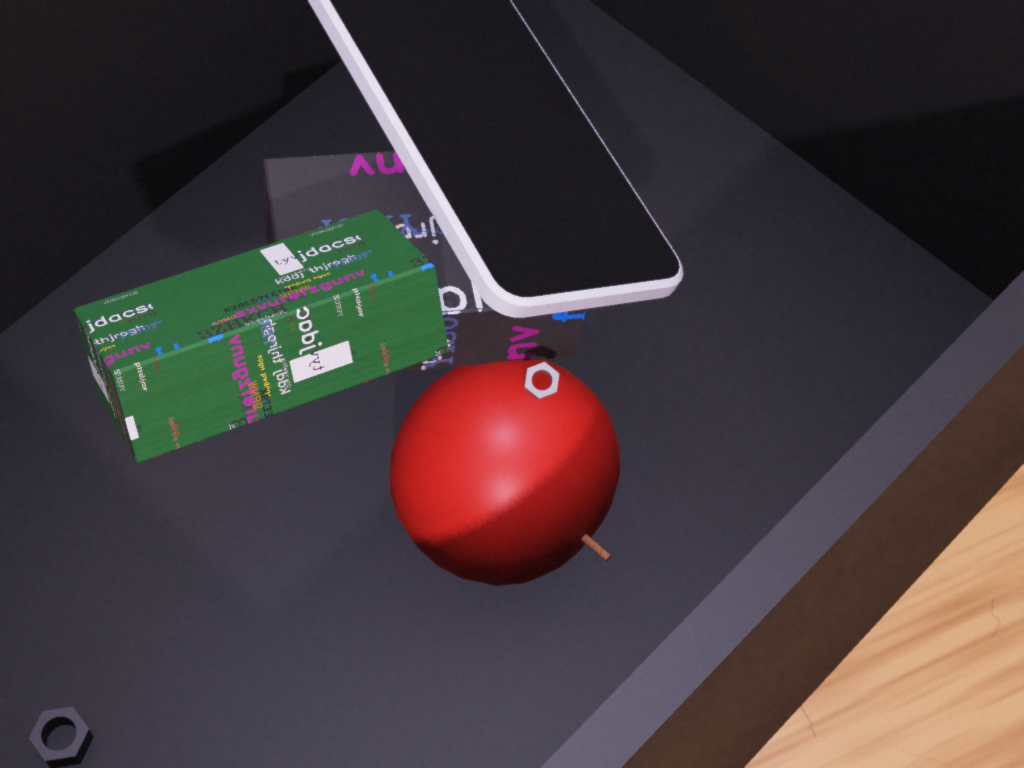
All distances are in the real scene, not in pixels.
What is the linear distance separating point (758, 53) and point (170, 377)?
0.906ft

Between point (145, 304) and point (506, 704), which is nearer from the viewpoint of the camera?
point (145, 304)

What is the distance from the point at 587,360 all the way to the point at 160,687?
181 millimetres

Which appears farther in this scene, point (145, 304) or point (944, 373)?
point (145, 304)

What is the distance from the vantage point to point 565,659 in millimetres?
609

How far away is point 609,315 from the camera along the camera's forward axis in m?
0.669

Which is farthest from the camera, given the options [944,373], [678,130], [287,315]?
[678,130]

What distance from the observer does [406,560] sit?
0.625 meters

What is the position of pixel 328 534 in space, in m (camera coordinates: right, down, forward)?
(-0.060, 0.050, 0.630)

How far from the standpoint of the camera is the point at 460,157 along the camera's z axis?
0.572 m

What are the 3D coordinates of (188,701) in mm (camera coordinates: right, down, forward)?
(-102, 100, 603)

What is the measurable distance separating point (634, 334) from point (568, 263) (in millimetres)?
110

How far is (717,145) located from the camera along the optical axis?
0.703m

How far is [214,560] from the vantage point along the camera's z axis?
0.625 meters

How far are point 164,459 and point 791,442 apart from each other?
0.211 metres

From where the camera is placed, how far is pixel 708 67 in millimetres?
705

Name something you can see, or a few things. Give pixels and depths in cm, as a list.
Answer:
- box (261,333): 50.3 cm

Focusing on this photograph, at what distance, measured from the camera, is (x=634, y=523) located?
24.87 inches
